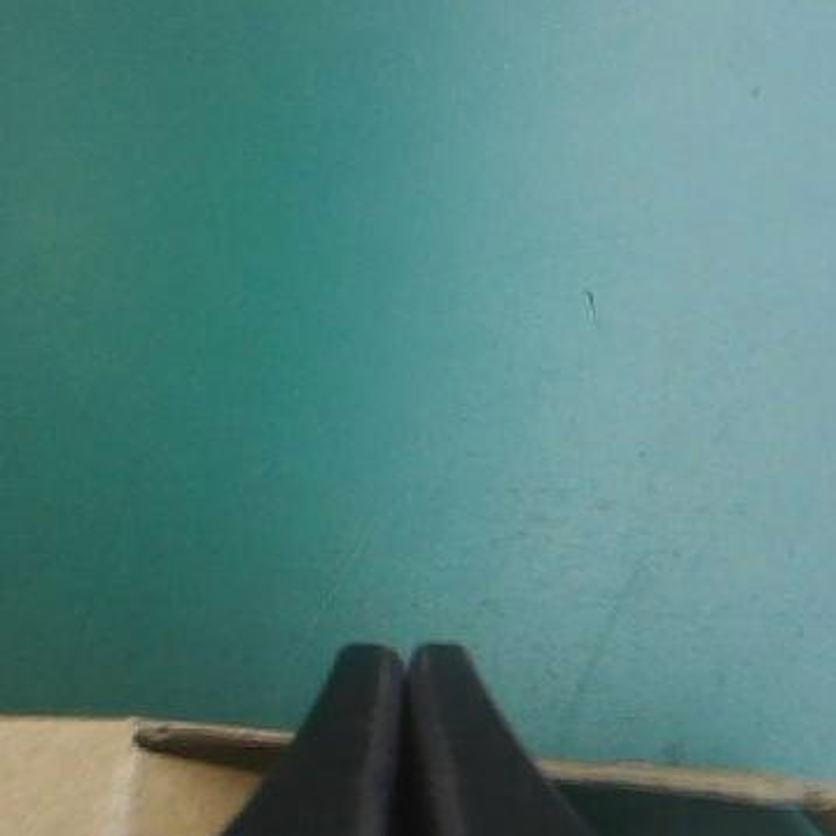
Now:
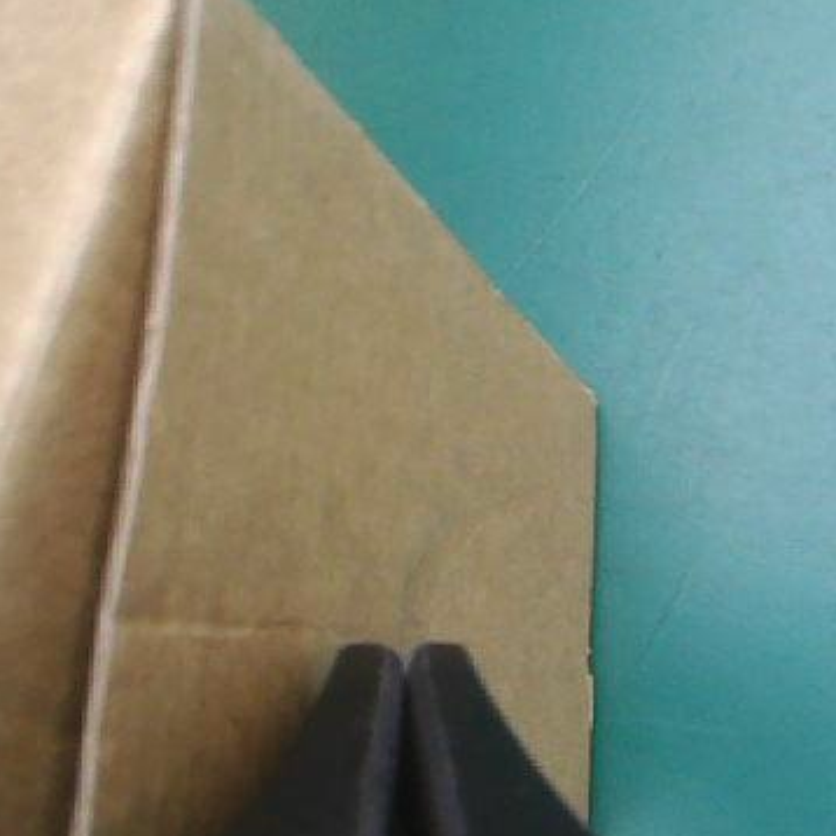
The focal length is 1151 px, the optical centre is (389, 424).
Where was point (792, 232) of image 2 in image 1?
[504, 578]
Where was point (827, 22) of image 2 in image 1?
[505, 425]
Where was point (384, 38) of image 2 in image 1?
[192, 455]
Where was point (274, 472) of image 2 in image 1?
out of view
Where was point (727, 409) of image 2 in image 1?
hidden
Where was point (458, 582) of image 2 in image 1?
out of view
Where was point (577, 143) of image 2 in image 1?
[346, 524]
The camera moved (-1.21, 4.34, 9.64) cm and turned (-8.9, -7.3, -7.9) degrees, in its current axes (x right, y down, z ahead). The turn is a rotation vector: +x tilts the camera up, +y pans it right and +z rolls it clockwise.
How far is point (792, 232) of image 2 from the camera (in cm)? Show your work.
In image 1: (504, 578)
Lens distortion: small
Without the rotation = (504, 578) rotated by (8.9, 7.3, 7.9) degrees = (642, 425)
Disparity in y = 425 - 232 = 193 px
Pixels from centre = 425 - 424 = 1 px
Depth = (focal length * move down - pixels from centre * move ahead) / disparity = (1151 * 4.34 - 1 * 9.64) / 193 = (4995.34 - 9.64) / 193 = 4985.7 / 193 = 25.8 cm
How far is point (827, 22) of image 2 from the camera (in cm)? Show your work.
In image 1: (505, 425)
Lens distortion: small
Without the rotation = (505, 425) rotated by (8.9, 7.3, 7.9) degrees = (669, 270)
Disparity in y = 270 - 22 = 248 px
Pixels from centre = 270 - 424 = -154 px
Depth = (focal length * move down - pixels from centre * move ahead) / disparity = (1151 * 4.34 - (-154) * 9.64) / 248 = (4995.34 - (-1484.56)) / 248 = 6479.9 / 248 = 26.1 cm
